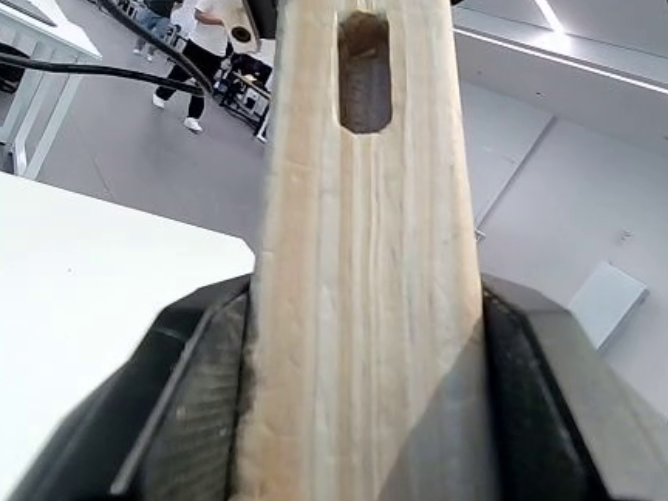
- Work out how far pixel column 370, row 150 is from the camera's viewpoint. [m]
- 0.09 m
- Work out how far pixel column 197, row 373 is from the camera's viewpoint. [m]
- 0.07 m
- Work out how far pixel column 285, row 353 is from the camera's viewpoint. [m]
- 0.08 m
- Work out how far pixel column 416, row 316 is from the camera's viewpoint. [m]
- 0.08 m
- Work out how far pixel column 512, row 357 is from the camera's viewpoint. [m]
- 0.07 m
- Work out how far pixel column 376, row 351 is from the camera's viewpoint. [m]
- 0.08 m
